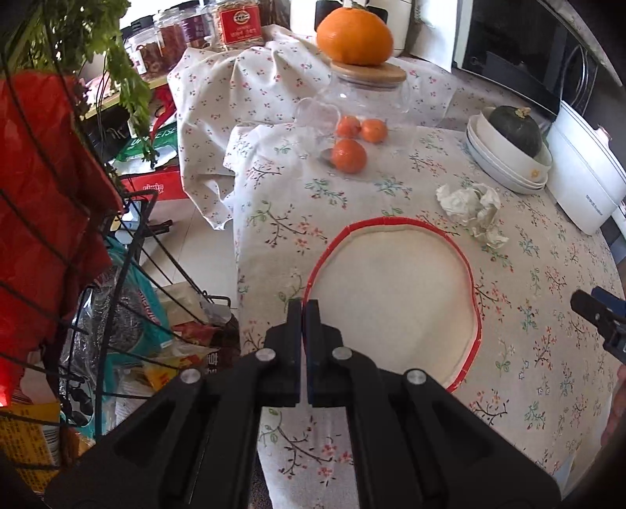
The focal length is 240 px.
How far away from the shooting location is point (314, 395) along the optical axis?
6.6cm

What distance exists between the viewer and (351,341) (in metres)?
0.12

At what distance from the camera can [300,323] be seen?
99 mm

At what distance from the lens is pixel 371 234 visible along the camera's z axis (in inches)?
5.71

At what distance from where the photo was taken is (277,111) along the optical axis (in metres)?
0.39

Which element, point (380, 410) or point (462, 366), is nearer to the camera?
point (380, 410)

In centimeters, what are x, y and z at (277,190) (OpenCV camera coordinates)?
(-2.7, -6.1, 25.9)

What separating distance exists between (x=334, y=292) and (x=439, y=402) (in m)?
0.09

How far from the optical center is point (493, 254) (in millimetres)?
210

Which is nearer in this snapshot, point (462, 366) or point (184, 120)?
point (462, 366)

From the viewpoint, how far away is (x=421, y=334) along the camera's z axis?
0.12m

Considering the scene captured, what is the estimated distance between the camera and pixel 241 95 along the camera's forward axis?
0.38m

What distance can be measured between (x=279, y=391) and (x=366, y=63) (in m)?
0.27

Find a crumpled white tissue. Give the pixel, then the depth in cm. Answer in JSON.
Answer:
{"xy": [472, 207], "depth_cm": 21.1}

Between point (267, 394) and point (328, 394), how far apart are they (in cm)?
1.9

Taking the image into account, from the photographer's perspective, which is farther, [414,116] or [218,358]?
[414,116]

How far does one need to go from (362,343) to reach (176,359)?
15.0 centimetres

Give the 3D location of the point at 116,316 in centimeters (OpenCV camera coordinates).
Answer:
(-15.5, 5.8, 14.9)
